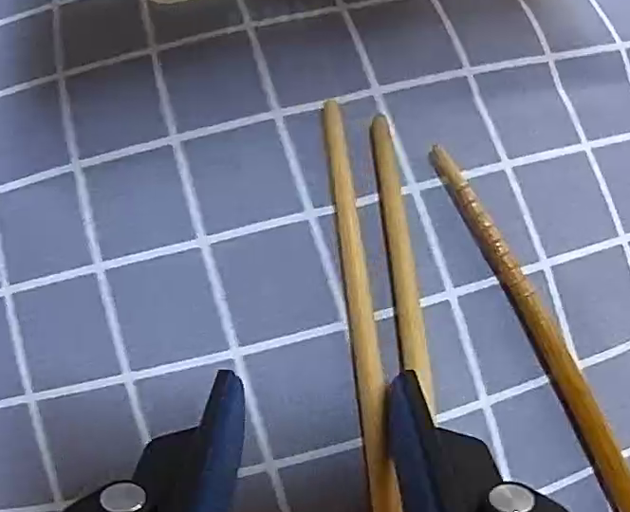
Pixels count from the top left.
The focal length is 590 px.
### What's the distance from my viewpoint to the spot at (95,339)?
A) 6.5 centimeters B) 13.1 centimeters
B)

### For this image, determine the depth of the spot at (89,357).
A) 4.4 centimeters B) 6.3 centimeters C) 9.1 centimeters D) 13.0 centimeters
D)

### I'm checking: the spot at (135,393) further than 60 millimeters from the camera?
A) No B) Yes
B)

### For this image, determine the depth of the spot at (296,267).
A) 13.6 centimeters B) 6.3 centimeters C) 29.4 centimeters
A)

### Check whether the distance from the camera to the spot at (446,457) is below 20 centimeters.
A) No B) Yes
B)

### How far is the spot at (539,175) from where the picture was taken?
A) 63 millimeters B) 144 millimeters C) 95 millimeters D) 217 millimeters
B)

